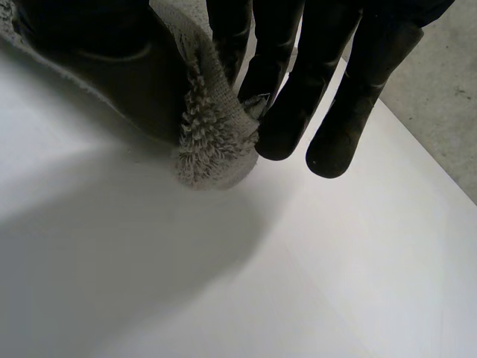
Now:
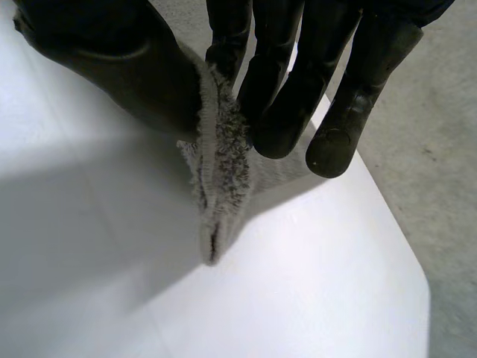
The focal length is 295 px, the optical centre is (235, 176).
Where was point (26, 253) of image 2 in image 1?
[169, 178]
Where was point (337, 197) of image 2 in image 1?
[383, 145]
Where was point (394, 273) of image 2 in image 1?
[454, 210]
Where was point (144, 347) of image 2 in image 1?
[270, 249]
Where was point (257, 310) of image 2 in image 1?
[345, 229]
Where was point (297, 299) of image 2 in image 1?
[375, 223]
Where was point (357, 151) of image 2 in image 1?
[388, 109]
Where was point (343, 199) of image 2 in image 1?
[388, 146]
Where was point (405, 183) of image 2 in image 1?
[443, 129]
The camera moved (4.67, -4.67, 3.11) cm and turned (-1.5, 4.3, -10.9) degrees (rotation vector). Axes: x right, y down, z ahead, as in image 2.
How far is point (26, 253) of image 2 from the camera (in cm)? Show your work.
Same point in image 1: (169, 178)
Lens distortion: small
With the camera's turn undone = (169, 178) rotated by (1.5, -4.3, 10.9) degrees = (147, 155)
Shift in x = 147 - 26 = 121 px
Pixels from centre = 147 - 235 = -88 px
Depth = (focal length * move right - pixels from centre * move ahead) / shift = (295 * 4.67 - (-88) * 3.11) / 121 = (1377.65 - (-273.68)) / 121 = 1651.33 / 121 = 13.6 cm
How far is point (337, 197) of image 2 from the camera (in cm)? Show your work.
Same point in image 1: (383, 145)
Lens distortion: small
With the camera's turn undone = (383, 145) rotated by (1.5, -4.3, 10.9) degrees = (360, 164)
Shift in y = 164 - 197 = -33 px
Pixels from centre = 164 - 176 = -12 px
Depth = (focal length * move down - pixels from centre * move ahead) / shift = (295 * (-4.67) - (-12) * 3.11) / (-33) = (-1377.65 - (-37.32)) / (-33) = -1340.33 / (-33) = 40.6 cm
